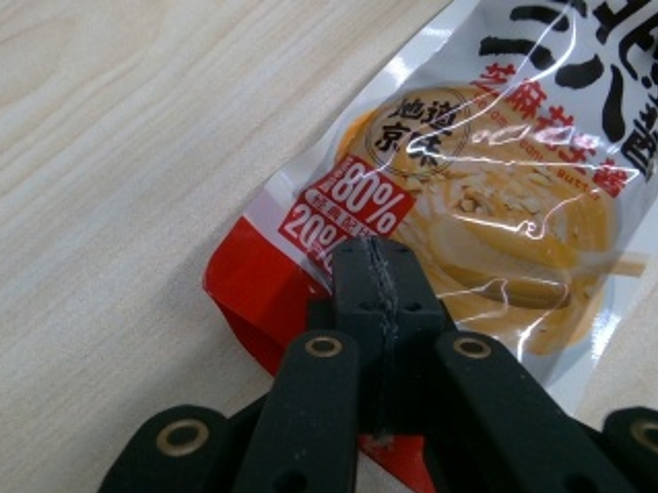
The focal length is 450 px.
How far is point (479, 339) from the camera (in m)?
0.070
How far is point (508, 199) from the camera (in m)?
0.107
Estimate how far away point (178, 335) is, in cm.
10.7
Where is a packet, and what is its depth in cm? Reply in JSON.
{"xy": [502, 157], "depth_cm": 10.9}
